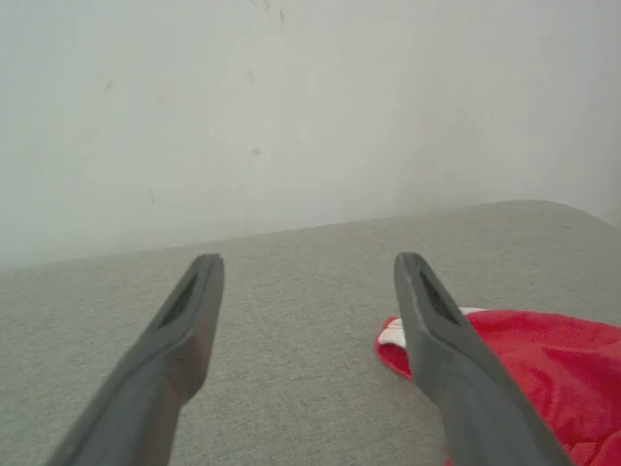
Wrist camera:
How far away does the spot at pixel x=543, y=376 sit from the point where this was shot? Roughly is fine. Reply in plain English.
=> 248 mm or so.
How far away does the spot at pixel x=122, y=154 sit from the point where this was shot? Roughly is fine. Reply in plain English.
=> 479 mm or so.
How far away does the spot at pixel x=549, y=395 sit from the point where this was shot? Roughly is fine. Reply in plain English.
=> 240 mm or so.
